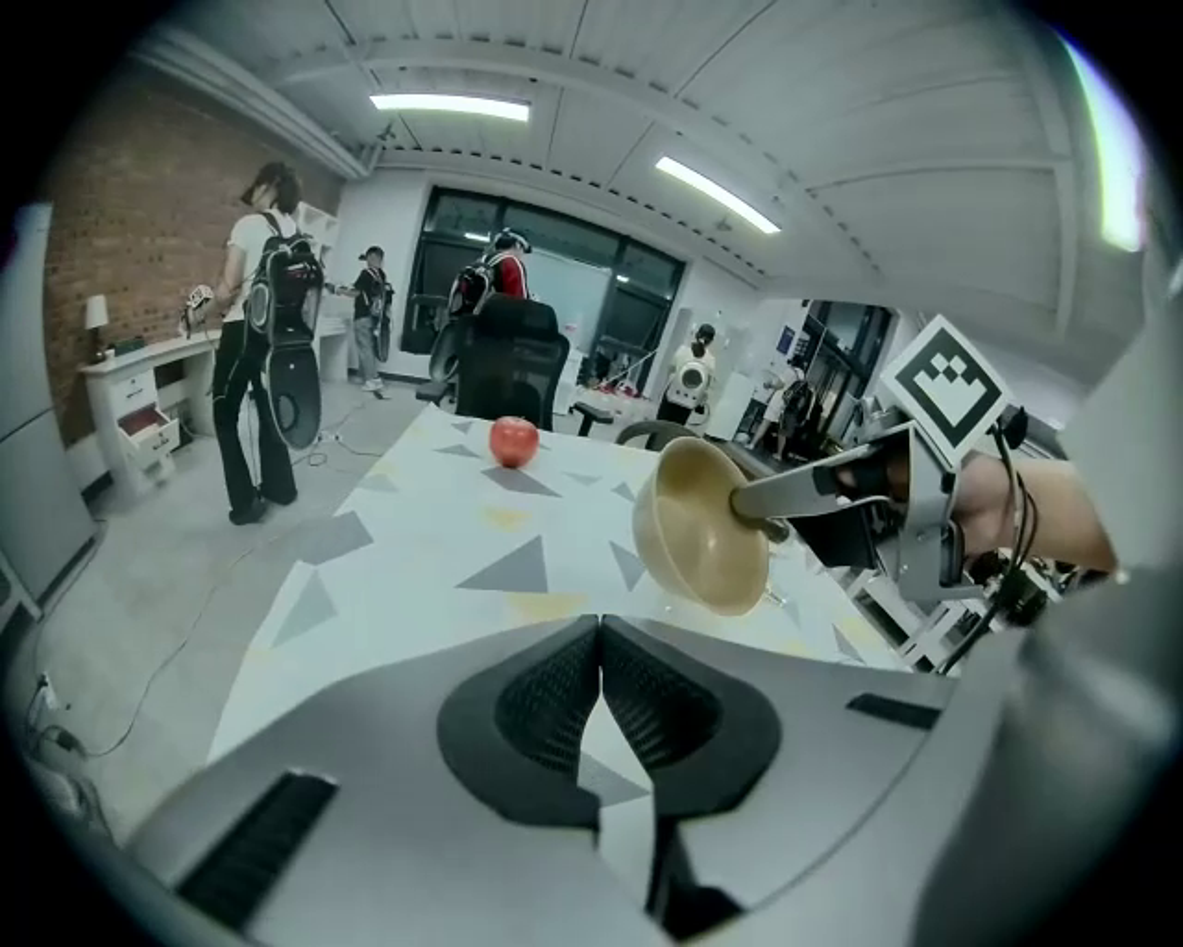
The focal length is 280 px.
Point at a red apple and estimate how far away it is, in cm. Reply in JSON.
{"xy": [511, 439], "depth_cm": 40.7}
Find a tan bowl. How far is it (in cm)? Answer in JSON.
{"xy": [695, 548], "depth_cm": 19.7}
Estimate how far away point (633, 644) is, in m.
0.09
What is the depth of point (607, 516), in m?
0.39
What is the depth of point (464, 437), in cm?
47.8
